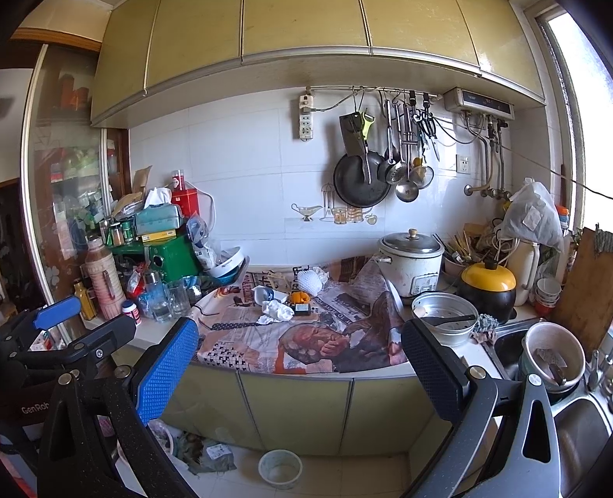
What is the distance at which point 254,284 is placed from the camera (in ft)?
3.247

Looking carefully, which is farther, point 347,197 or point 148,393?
point 347,197

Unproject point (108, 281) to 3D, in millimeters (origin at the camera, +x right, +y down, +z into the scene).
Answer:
(-647, 103, 581)

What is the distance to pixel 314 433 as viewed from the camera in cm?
68.5

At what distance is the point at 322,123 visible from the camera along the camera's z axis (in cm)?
85.8

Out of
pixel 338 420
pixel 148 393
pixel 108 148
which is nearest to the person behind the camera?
pixel 148 393

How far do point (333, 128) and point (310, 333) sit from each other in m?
0.755

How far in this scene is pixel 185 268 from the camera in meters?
0.878

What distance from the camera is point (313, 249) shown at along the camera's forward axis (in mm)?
1030

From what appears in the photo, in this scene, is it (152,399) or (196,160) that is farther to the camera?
(196,160)

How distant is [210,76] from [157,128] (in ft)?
1.676

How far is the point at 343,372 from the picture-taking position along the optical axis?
525 mm

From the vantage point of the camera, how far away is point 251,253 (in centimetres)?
105.5

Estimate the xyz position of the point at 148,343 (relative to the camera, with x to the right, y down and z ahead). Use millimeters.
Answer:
(-497, 298, 595)

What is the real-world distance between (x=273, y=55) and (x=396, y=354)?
2.956 feet

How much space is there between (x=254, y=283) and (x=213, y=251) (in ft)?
0.730

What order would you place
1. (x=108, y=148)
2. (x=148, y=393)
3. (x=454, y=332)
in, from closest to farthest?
1. (x=148, y=393)
2. (x=454, y=332)
3. (x=108, y=148)

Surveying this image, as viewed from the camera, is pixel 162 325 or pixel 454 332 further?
pixel 162 325

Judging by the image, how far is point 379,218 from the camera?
96.3 cm

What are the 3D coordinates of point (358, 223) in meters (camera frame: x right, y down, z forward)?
(0.215, -0.105, 0.980)

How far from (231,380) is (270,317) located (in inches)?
9.49

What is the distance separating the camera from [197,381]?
64.2 centimetres

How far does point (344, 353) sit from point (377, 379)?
0.123m
